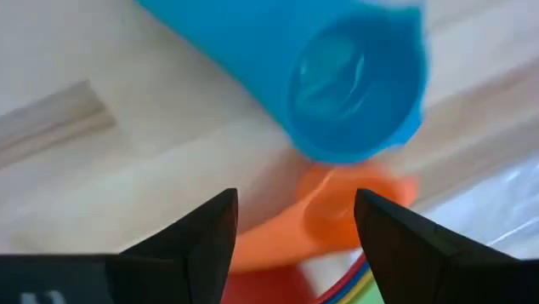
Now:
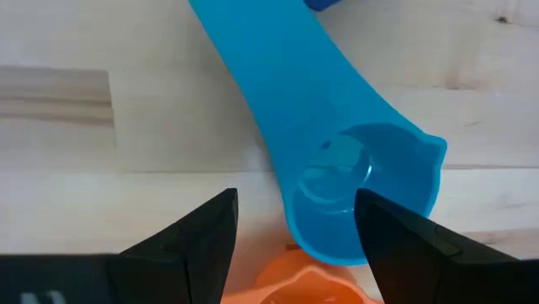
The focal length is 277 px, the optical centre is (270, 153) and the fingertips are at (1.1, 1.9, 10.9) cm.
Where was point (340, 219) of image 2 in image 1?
[348, 121]
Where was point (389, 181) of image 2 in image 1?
[381, 79]
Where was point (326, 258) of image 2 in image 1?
[342, 160]
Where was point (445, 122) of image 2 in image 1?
out of view
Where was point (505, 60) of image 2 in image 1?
out of view
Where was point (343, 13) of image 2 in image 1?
out of view
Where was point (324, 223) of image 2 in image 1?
[332, 131]
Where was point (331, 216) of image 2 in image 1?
[339, 122]
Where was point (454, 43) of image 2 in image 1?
out of view
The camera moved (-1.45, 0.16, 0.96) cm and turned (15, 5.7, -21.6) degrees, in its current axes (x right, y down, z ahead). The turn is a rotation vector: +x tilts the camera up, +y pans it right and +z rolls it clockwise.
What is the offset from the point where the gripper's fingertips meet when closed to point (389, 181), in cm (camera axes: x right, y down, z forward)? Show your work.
Same point in image 1: (381, 79)
Lens distortion: small
Without the rotation = (381, 79) rotated by (-15, -5.7, 21.6) degrees = (354, 191)
Parallax in x = 354 - 389 = -35 px
Pixels from centre = 354 - 270 = 84 px
Depth = (focal length * move right - pixels from centre * move ahead) / parallax = (277 * (-1.45) - 84 * 0.96) / (-35) = (-401.65 - 80.64) / (-35) = -482.29 / (-35) = 13.8 cm
Right of the camera = (x - centre x) * depth / focal length = (389 - 270) * 13.8 / 277 = 5.9 cm
Down from the camera = (y - centre y) * depth / focal length = (181 - 153) * 13.8 / 277 = 1.4 cm
Offset = (right, down, depth) - fingertips = (5.9, 1.4, 13.8) - (1.1, 1.9, 10.9) = (4.8, -0.5, 2.9) cm
Between the fingers? no
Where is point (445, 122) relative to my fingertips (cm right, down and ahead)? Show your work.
Same point in image 1: out of view, so can't triangulate
Depth: about 14.9 cm
Right of the camera = (x - centre x) * depth / focal length = (445 - 270) * 14.9 / 277 = 9.4 cm
Down from the camera = (y - centre y) * depth / focal length = (122 - 153) * 14.9 / 277 = -1.7 cm
Offset = (right, down, depth) - fingertips = (9.4, -1.7, 14.9) - (1.1, 1.9, 10.9) = (8.3, -3.6, 4.0) cm
Between the fingers? no
